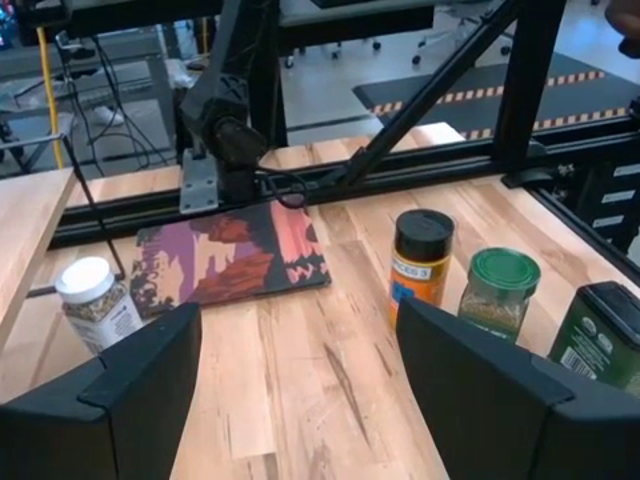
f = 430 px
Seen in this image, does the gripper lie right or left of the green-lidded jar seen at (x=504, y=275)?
left
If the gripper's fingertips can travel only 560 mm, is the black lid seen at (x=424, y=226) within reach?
yes
